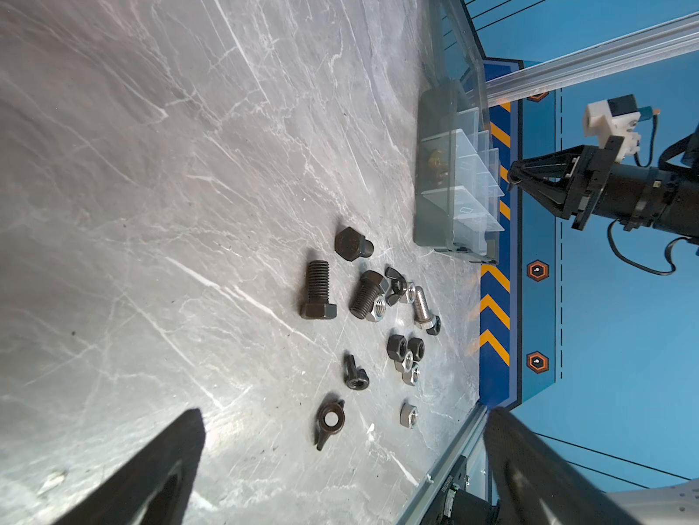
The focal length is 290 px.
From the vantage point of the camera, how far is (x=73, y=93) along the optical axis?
0.377 feet

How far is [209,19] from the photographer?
6.27 inches

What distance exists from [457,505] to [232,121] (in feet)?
1.886

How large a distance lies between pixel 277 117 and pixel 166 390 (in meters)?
0.166

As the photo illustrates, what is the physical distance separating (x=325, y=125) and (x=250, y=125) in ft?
0.242

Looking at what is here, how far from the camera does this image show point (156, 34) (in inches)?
5.45

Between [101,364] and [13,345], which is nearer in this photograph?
[13,345]

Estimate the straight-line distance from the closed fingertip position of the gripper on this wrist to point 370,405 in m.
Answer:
0.225

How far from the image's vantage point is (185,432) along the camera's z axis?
8.2 centimetres

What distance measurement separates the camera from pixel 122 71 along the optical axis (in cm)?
12.8

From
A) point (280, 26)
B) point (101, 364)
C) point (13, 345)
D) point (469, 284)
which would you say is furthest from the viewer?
point (469, 284)

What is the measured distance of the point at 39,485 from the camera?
0.362ft

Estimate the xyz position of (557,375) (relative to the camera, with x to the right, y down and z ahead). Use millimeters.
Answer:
(465, 235, 663)

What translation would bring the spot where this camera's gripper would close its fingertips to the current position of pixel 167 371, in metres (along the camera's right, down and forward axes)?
(-0.090, 0.001, 0.050)

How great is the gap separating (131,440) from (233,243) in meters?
0.100

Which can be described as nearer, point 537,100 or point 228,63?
point 228,63

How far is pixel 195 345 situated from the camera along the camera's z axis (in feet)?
0.514

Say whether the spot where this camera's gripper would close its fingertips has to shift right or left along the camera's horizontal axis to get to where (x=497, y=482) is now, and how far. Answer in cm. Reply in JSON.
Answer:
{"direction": "right", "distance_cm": 4.8}

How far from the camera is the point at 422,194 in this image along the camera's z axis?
0.376 m

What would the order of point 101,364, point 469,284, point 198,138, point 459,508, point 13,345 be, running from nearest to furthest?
point 13,345
point 101,364
point 198,138
point 459,508
point 469,284

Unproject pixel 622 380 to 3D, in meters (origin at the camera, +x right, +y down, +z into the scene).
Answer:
(0.553, 0.223, 0.602)

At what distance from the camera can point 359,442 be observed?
11.25 inches

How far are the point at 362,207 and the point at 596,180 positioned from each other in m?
0.254

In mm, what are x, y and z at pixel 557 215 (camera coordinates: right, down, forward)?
(267, -57, 378)

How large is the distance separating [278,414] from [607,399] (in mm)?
731

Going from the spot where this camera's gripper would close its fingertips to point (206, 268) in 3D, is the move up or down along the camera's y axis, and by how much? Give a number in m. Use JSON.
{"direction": "up", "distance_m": 0.046}

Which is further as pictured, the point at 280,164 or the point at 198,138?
the point at 280,164
